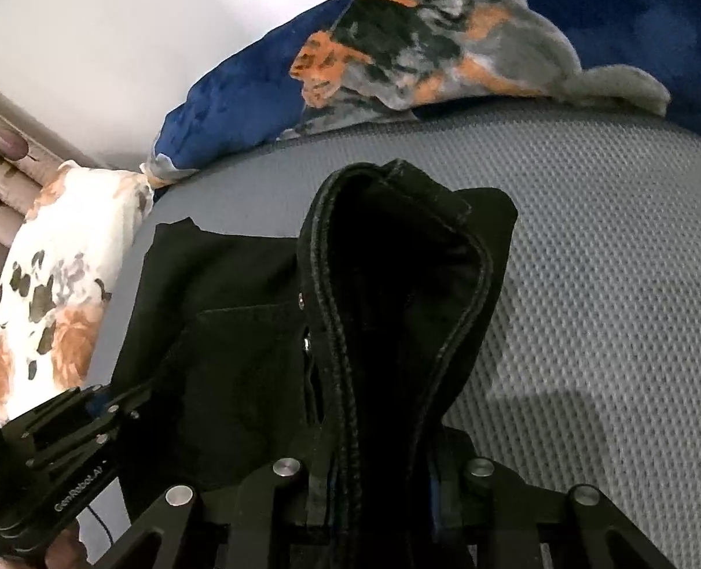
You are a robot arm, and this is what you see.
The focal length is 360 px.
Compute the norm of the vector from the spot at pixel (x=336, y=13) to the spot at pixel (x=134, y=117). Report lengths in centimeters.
About 53.4 centimeters, straight-line.

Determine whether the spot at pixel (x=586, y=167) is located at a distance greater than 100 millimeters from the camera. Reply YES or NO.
YES.

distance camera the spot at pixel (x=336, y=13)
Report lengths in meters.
I'd estimate 0.223 meters.

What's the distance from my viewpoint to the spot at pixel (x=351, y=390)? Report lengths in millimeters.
79 millimeters, roughly.

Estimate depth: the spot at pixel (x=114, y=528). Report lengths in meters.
The camera is 0.292 meters from the spot at pixel (x=114, y=528).

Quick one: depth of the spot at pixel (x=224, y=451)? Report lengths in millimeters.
181 millimeters from the camera.

